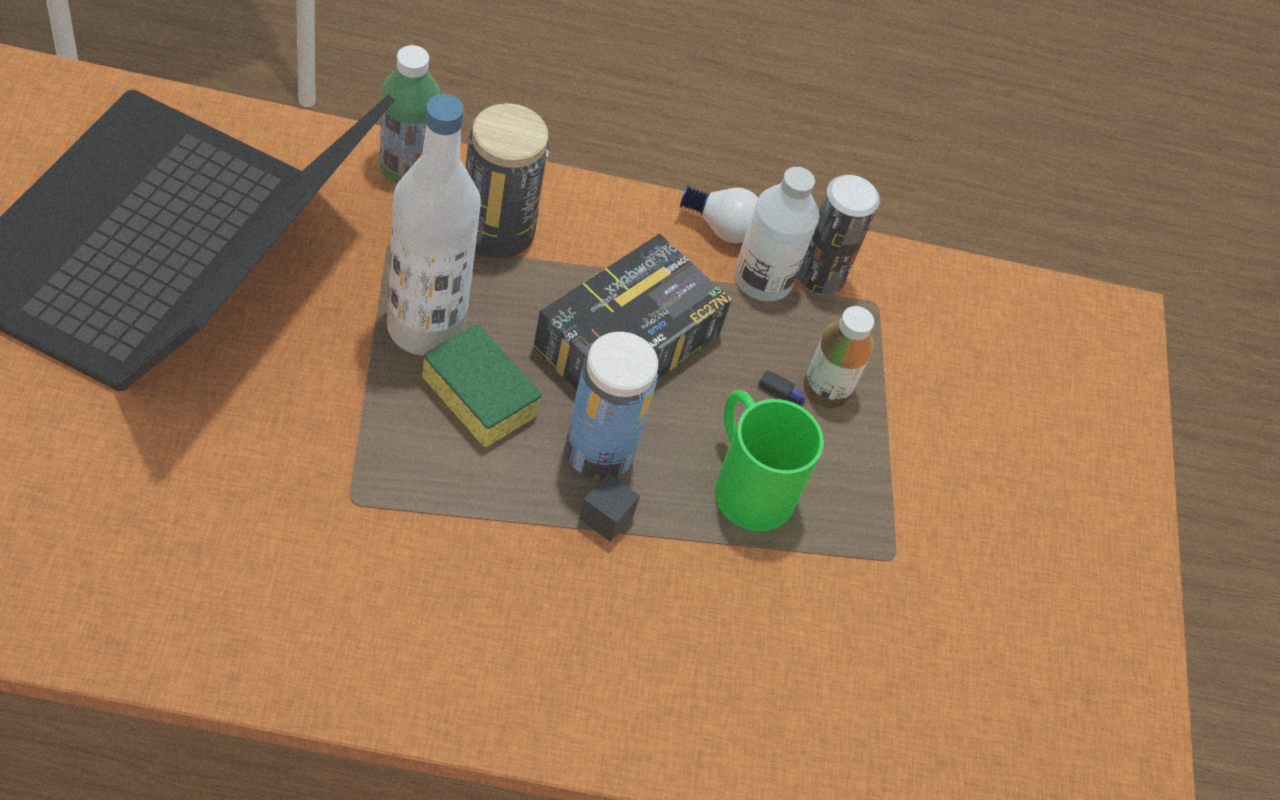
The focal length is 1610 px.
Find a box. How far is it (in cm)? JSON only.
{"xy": [636, 305], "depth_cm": 154.1}
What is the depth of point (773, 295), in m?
1.642
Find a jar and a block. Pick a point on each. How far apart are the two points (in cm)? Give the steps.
Jar: at (507, 176), depth ≈ 151.6 cm
Block: at (609, 507), depth ≈ 144.1 cm
Difference across the image ≈ 32.2 cm
Depth difference = 151.6 - 144.1 = 7.5 cm
Total distance = sqrt(difference across the image^2 + depth difference^2) = sqrt(32.2^2 + 7.5^2) = 33.1 cm
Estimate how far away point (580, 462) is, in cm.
148.0
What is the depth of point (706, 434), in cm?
154.6
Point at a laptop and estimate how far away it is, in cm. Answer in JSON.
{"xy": [145, 235], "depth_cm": 155.7}
